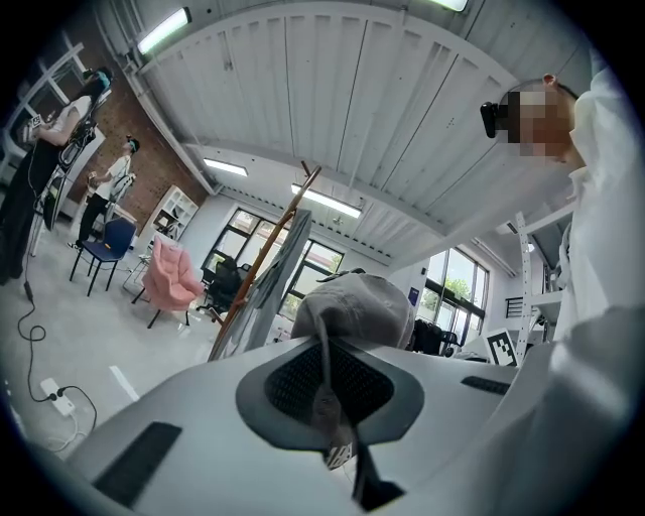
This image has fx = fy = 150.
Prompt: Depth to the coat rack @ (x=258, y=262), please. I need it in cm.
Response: approximately 62.2 centimetres

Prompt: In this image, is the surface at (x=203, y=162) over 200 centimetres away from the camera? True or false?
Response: true

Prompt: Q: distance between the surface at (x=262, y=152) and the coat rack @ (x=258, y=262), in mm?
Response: approximately 2506 millimetres

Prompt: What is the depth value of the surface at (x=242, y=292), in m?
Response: approximately 0.576 metres

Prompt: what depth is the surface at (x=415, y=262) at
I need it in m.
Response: approximately 3.103 metres

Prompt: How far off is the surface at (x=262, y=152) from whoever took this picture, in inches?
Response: approximately 85.5 inches

